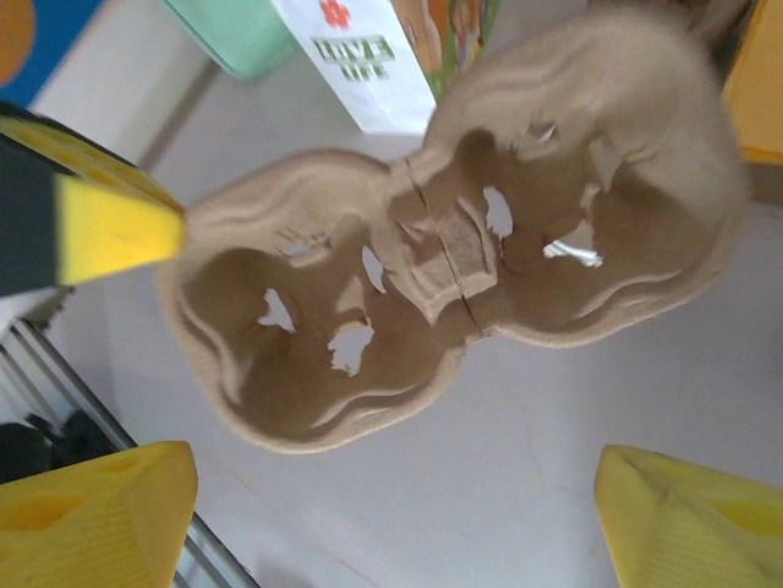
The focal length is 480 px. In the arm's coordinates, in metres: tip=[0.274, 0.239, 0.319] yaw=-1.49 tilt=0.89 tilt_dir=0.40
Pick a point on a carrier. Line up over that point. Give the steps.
Carrier: at (454, 282)
Spot straight below the gripper: (539, 473)
Offset right in the image ≈ -0.001 m
Offset up in the image ≈ 0.063 m
Image right, in the arm's axes = (cos(yaw), sin(yaw)) = (cos(-1.49), sin(-1.49)) = (0.081, -0.997)
Image up, in the arm's axes = (-sin(yaw), cos(yaw)) = (0.997, 0.081)
Move = offset right × image right + offset up × image up = -0.001 × (0.081, -0.997) + 0.063 × (0.997, 0.081) = (0.063, 0.006) m
New position = tip + move = (0.274, 0.239) + (0.063, 0.006) = (0.337, 0.245) m
Distance to move = √(0.063² + 0.006²) = 0.063 m
Lined up to begin with (within 0.02 m)? 0.063 ≥ 0.02, so no
